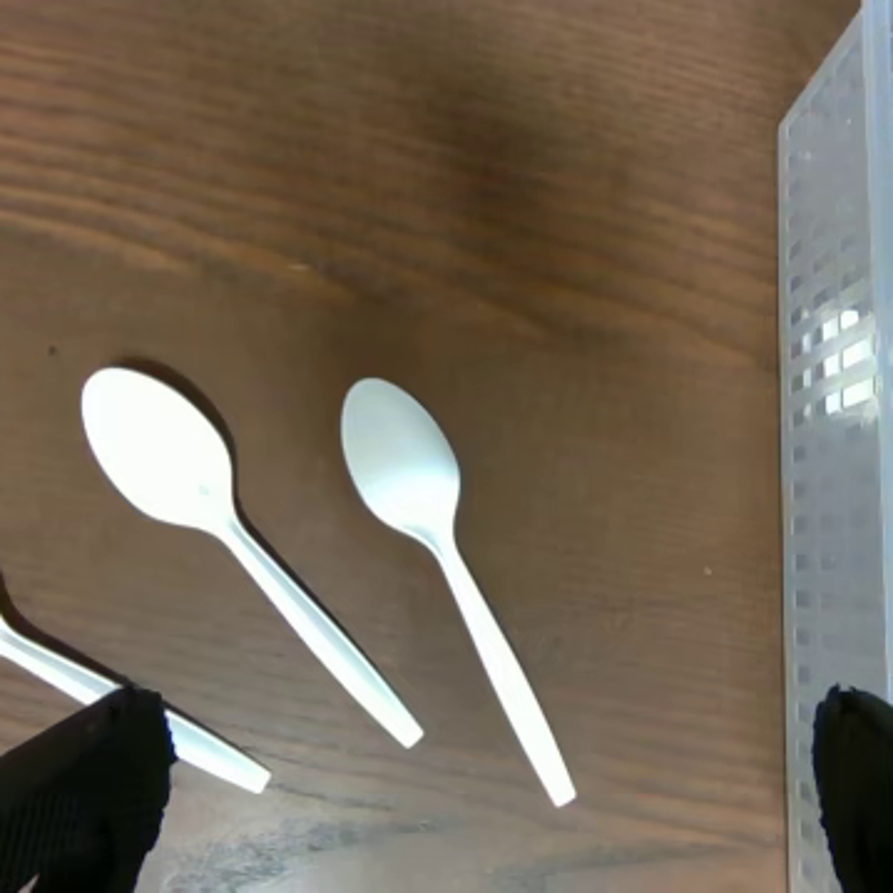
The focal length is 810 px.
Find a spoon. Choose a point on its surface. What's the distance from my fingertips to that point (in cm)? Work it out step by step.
Where the fingertips would meet: at (475, 732), depth ≈ 9.5 cm
Spoon: at (396, 446), depth ≈ 29.8 cm
Forward = object depth - fingertip depth = 29.8 - 9.5 = 20.3 cm
Right of the fingertips ≈ -3.1 cm
Down from the fingertips ≈ -3.4 cm
Total distance = sqrt(forward^2 + right^2 + down^2) = sqrt(20.3^2 + (-3.1)^2 + (-3.4)^2) = 20.8 cm
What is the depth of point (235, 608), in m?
0.287
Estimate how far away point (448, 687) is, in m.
0.292
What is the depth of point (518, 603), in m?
0.299
